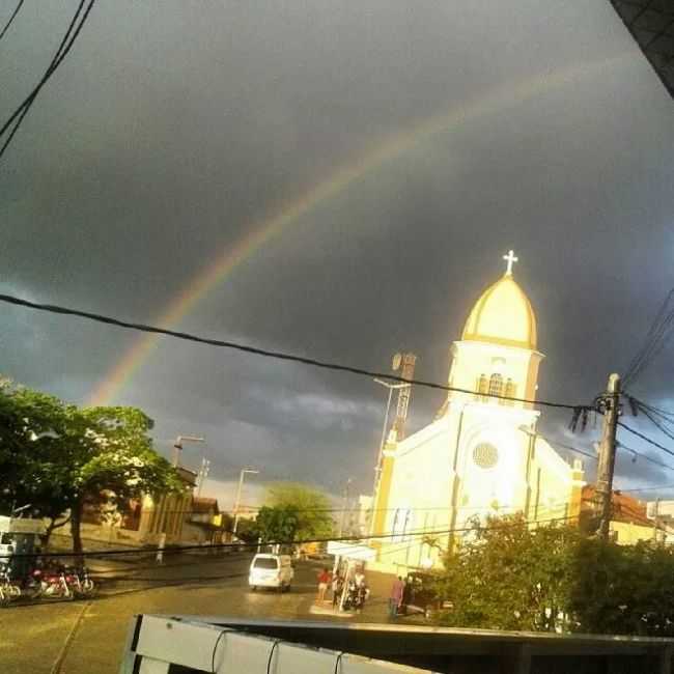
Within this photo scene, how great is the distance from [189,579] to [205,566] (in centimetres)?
1354

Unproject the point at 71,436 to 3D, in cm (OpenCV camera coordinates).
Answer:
(-970, 361, 3034)

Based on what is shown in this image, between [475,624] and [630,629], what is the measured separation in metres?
3.26

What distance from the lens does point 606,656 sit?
21.0 ft

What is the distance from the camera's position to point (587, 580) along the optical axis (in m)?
15.7

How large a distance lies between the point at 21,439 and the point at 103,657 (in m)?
14.4

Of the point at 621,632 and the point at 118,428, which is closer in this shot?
the point at 621,632

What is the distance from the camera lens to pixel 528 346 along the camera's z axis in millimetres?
51812

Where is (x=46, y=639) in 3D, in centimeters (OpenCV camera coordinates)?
(-633, 658, 1811)

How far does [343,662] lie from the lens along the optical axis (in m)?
3.03

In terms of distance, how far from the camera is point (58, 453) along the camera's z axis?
30.1 m

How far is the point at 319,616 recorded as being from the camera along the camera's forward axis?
2795 cm

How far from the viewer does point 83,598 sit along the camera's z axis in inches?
1016

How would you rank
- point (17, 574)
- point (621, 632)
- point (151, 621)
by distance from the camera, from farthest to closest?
point (17, 574)
point (621, 632)
point (151, 621)

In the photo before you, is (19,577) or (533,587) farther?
(19,577)

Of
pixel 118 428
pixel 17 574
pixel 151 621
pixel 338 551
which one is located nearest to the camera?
pixel 151 621

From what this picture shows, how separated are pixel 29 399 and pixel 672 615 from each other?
22445 millimetres

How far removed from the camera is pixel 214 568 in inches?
1971

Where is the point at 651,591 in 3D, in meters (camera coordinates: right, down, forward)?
(5.69, 4.60, 15.05)

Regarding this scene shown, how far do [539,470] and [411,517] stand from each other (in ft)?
27.7

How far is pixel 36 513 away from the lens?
30625 millimetres

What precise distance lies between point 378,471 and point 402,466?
11.9 ft

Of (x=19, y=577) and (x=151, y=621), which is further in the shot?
(x=19, y=577)
